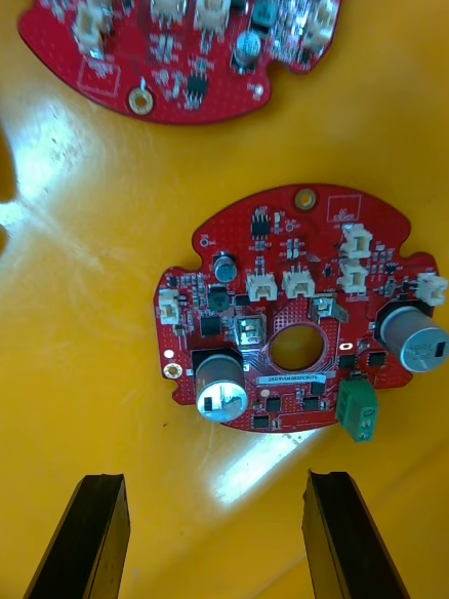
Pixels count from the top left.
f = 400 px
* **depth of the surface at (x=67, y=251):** 5 inches
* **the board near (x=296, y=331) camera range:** 5 inches
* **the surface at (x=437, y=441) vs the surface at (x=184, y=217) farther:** the surface at (x=437, y=441)
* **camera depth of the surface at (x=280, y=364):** 5 inches
